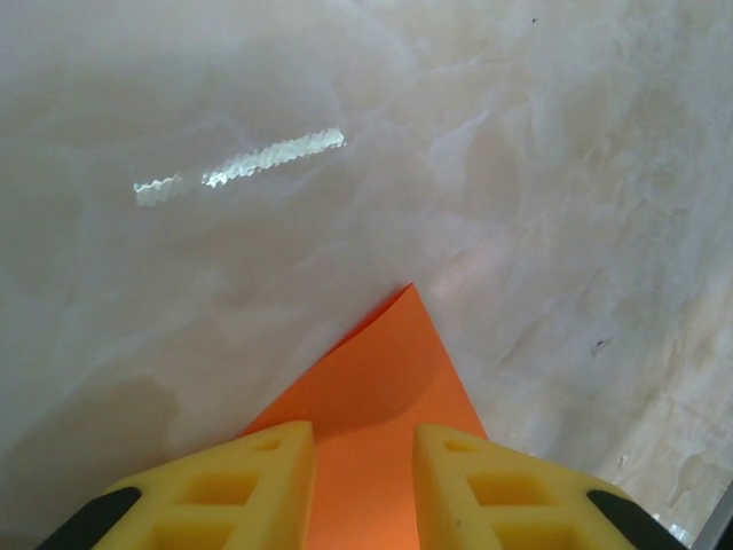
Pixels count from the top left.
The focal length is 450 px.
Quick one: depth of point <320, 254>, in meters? It's 0.088 meters away.
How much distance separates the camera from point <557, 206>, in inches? About 5.2 inches from the camera.
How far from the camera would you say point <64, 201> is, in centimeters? It's 6.2 centimeters away.
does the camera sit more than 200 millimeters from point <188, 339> No.
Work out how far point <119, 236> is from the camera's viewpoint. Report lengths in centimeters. Roughly 6.7 centimeters.
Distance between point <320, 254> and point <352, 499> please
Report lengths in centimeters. My estimate is 5.7 centimeters.
